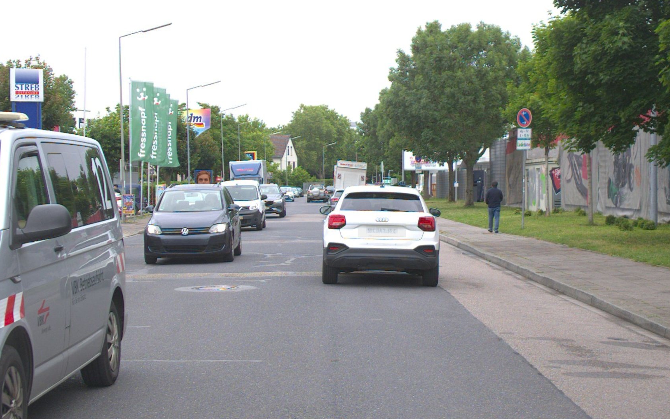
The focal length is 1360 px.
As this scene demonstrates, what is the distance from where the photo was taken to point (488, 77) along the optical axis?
241 ft

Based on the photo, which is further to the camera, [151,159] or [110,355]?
[151,159]

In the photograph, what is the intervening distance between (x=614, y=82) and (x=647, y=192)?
19019mm

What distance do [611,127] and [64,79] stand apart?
29.9 m

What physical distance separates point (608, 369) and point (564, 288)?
33.1 feet

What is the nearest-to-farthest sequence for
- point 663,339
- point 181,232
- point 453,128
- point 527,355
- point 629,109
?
point 527,355
point 663,339
point 181,232
point 629,109
point 453,128

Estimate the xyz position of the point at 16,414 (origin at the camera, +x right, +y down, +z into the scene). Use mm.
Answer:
(-1718, 1095, 7330)

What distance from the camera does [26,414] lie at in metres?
7.31

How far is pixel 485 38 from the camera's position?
74142mm

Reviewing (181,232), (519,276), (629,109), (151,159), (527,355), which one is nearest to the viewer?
(527,355)

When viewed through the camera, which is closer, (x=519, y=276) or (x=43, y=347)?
(x=43, y=347)

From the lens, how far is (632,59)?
2993 centimetres

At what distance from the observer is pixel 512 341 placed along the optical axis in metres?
13.7

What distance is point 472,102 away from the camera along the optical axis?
7296 cm

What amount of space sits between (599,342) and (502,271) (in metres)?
11.9

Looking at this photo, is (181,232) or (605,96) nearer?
(181,232)

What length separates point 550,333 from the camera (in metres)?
14.7

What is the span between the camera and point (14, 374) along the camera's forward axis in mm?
7215

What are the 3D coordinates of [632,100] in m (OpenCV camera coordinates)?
(6.88, -2.49, 31.48)

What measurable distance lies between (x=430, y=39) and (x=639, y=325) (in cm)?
6062

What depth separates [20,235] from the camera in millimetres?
7470

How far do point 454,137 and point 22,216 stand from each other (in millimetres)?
67620

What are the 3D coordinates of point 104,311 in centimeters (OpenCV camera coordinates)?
(-160, 71, 944)
